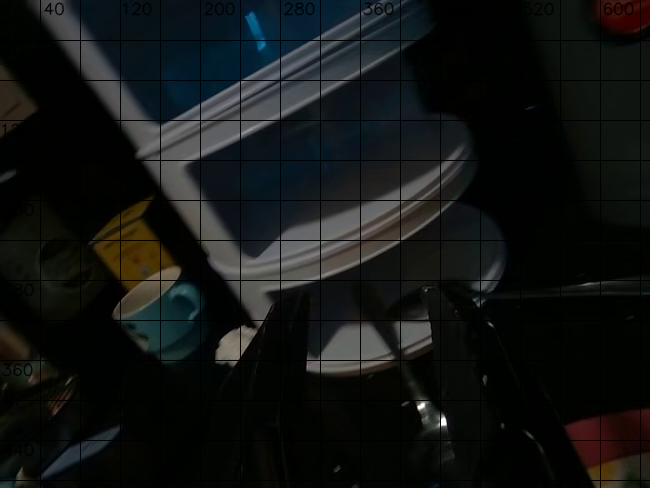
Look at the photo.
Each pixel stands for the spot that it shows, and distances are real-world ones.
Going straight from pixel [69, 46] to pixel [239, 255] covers 165mm.
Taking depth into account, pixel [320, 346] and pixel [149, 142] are 193mm apart.
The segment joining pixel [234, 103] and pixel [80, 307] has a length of 374mm.
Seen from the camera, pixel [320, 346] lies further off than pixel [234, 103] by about 103mm.
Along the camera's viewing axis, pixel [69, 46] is 250mm out.
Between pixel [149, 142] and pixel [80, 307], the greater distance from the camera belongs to pixel [80, 307].
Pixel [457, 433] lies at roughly 80mm from the camera.
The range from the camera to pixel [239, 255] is 283mm.
